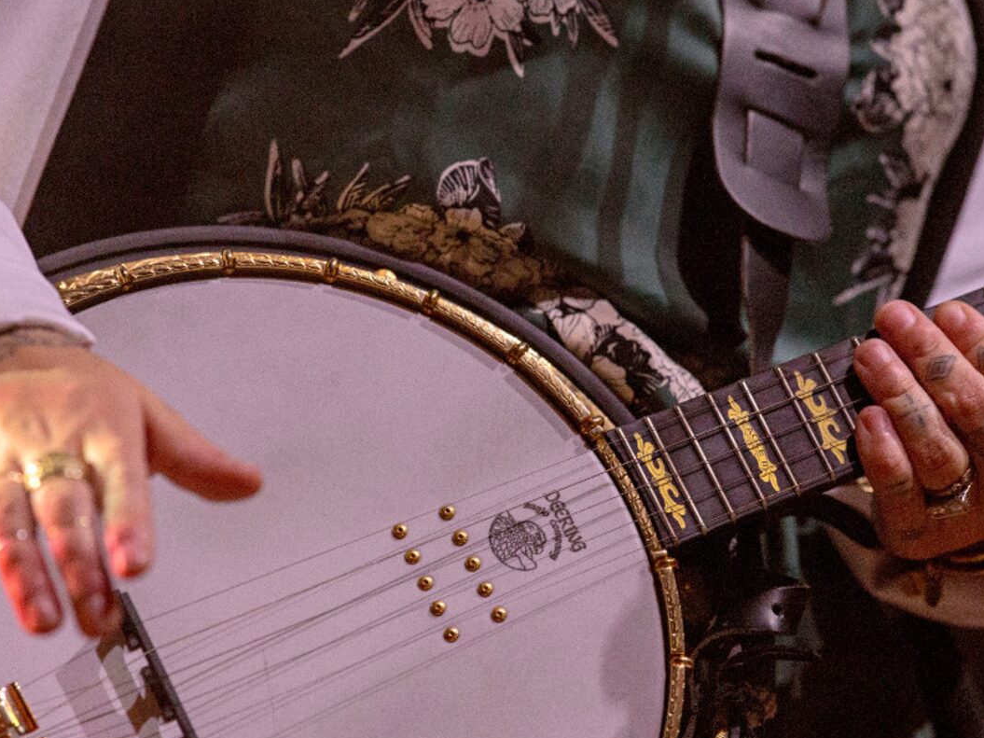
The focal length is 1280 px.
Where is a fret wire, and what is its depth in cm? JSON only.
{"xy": [706, 462], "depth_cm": 47.0}
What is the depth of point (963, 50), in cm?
60.0
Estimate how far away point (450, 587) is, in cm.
44.8
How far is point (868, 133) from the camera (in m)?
0.58
